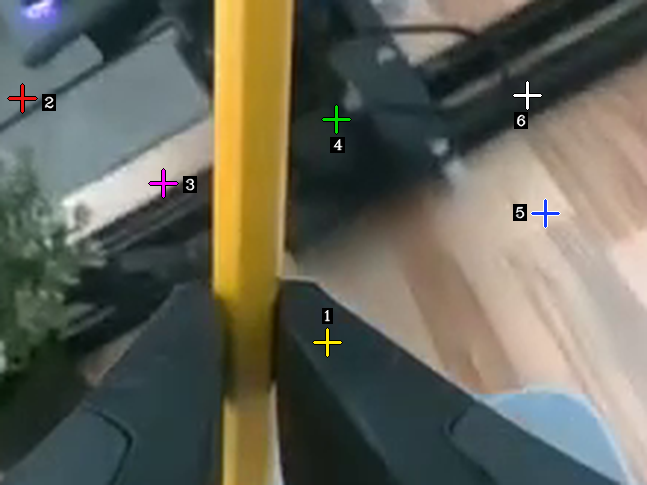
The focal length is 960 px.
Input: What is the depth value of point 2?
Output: 2968 millimetres
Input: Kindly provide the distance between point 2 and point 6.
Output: 2696 millimetres
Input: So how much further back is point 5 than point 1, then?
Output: 397 millimetres
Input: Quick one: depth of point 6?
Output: 534 millimetres
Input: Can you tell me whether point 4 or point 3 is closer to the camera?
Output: point 4
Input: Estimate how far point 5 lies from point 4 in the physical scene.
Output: 121 millimetres
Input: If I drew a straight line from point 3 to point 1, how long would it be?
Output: 574 millimetres
